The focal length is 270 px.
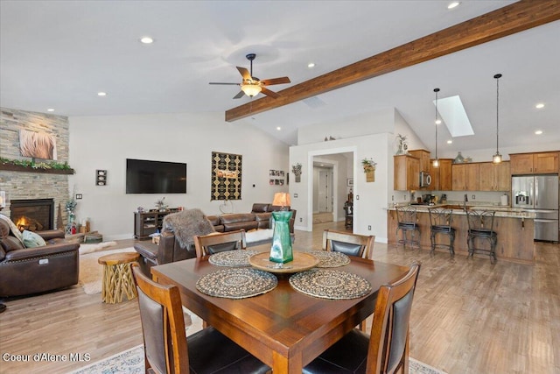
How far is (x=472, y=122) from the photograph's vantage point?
22.4ft

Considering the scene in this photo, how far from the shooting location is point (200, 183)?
826cm

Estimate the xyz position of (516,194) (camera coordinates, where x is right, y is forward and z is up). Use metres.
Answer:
(6.08, 6.95, -0.18)

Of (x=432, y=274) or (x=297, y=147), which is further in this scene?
(x=297, y=147)

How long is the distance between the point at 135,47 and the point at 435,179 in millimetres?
8340

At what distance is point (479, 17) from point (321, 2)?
223 centimetres

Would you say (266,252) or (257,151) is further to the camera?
(257,151)

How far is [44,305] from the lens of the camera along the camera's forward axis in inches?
117

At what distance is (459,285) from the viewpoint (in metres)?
3.66

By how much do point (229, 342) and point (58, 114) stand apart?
665 centimetres

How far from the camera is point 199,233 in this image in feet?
11.5

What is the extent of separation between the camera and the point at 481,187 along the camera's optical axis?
7848mm

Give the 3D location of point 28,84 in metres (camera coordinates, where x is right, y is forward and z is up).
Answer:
(-3.74, 4.02, 1.52)

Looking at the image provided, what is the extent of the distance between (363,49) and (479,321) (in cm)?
386

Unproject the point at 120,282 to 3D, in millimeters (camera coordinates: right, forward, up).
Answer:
(-1825, 3094, -1090)

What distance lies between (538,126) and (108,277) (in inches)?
361

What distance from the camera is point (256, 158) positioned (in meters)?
9.73

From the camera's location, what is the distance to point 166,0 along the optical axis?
251 cm

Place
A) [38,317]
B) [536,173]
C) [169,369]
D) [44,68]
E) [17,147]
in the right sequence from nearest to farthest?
[169,369] → [38,317] → [44,68] → [17,147] → [536,173]

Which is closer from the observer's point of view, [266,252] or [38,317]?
[266,252]

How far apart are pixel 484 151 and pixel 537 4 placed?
597 centimetres

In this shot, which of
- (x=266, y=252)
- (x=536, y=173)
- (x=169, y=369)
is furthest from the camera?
(x=536, y=173)

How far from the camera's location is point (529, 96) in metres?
5.43
